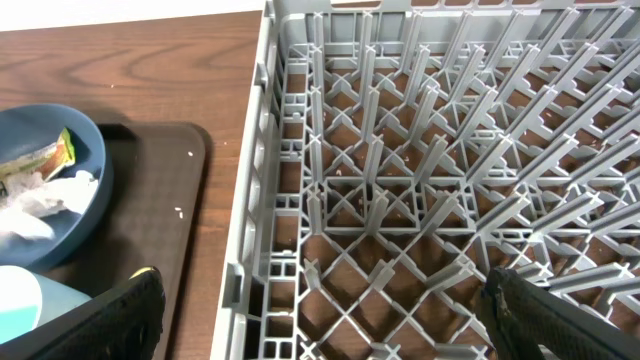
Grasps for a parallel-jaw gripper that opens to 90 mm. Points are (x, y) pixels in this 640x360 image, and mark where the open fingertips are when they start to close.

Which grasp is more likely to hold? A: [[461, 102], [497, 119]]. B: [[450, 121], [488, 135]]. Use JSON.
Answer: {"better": "A", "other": "misses"}

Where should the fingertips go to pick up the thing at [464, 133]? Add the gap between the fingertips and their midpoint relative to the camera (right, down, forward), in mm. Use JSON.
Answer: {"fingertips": [[462, 100], [486, 125]], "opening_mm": 35, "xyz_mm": [155, -65, 318]}

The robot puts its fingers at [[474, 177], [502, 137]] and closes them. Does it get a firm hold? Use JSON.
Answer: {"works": true}

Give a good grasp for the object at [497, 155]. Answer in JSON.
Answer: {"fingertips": [[477, 142], [501, 173]]}

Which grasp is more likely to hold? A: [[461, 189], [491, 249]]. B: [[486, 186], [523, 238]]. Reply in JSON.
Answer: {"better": "B", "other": "misses"}

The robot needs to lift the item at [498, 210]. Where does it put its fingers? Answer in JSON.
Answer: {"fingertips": [[476, 211], [531, 211]]}

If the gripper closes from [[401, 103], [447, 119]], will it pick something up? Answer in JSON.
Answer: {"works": true}

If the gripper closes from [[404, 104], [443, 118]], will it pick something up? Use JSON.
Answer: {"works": true}

